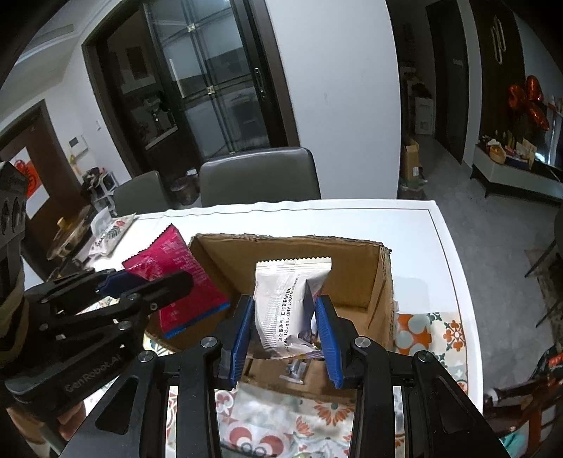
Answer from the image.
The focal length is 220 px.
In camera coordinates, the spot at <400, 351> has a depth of 25 cm.
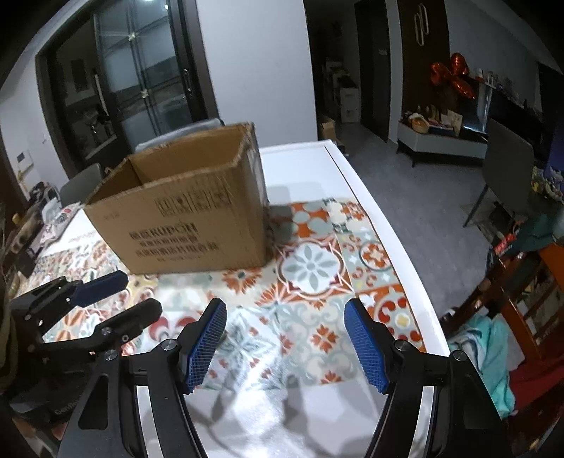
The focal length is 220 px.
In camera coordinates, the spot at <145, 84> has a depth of 94 cm.
